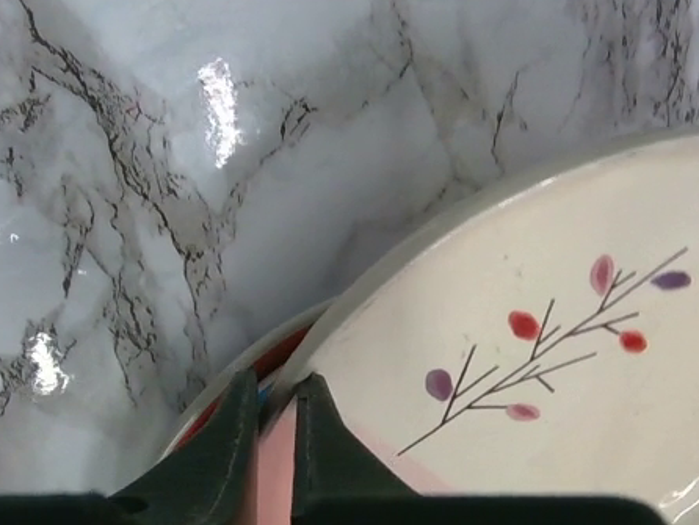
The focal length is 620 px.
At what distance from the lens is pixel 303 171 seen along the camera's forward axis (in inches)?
7.28

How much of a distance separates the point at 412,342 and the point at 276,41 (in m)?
0.088

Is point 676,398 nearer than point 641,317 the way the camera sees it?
No

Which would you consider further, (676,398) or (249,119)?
(676,398)

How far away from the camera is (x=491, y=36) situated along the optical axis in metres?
0.192

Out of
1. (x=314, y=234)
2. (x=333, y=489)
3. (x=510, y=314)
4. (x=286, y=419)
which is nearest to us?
(x=333, y=489)

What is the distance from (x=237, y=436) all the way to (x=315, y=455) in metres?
0.015

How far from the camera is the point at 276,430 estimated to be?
130mm

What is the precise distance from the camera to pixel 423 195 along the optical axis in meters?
0.204

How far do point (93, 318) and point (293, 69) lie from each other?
0.302 ft

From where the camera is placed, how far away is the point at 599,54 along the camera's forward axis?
0.688ft

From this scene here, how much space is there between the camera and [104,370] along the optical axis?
183mm

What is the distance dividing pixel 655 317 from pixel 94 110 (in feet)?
0.546

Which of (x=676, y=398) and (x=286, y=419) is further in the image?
(x=676, y=398)

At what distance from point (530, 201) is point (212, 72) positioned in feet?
0.290

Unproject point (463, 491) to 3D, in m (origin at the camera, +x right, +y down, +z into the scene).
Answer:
(0.035, 0.071, 0.188)

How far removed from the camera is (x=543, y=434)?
0.190 m

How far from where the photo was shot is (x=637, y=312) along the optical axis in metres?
0.180

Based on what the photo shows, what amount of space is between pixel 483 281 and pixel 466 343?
0.061ft

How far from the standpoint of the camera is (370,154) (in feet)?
0.628

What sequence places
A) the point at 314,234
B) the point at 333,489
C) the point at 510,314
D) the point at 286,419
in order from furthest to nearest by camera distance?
the point at 314,234 → the point at 510,314 → the point at 286,419 → the point at 333,489

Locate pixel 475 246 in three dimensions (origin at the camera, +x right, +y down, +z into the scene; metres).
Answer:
(0.030, -0.004, 0.152)

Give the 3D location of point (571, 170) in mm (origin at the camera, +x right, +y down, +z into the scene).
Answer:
(51, -21, 147)
